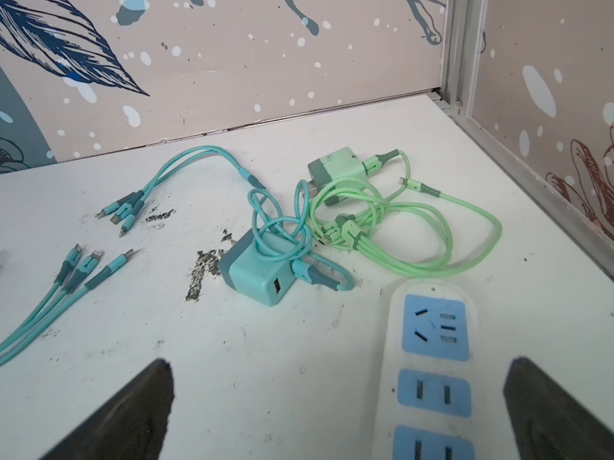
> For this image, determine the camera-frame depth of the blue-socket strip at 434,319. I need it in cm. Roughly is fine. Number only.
19
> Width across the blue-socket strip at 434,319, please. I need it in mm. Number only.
35
